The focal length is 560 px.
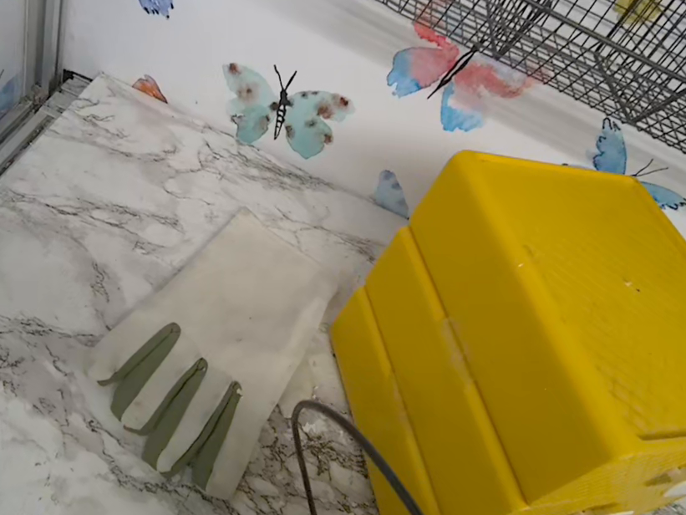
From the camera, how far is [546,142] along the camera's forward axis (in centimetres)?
63.4

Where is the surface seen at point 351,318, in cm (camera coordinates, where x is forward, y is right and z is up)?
(50.6, 0.4, -5.0)

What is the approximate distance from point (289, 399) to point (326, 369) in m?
0.051

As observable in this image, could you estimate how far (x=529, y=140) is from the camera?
634 mm

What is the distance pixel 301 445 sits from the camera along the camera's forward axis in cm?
46.8

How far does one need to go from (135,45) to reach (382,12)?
279 mm

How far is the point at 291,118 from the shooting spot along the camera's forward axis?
653 millimetres

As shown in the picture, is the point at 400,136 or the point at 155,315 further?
the point at 400,136

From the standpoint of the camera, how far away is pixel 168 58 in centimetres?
61.6

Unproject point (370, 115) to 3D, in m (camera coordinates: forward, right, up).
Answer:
(0.640, 0.027, 0.150)

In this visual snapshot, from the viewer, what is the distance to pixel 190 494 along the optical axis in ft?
1.320

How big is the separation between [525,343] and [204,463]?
0.237m

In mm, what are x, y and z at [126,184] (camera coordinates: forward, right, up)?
(548, -223, 70)

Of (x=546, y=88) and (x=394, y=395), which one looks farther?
(x=546, y=88)

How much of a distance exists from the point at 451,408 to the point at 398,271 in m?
0.106

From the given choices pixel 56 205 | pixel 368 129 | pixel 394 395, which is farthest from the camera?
pixel 368 129

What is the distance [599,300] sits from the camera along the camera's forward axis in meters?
0.362

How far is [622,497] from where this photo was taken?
14.74 inches

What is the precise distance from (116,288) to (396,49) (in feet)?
1.173

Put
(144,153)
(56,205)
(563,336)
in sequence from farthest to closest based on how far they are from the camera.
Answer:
(144,153) → (56,205) → (563,336)

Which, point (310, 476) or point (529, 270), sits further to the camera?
point (310, 476)

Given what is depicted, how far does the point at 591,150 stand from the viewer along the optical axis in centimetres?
63.3

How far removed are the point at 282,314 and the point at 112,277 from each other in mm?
159
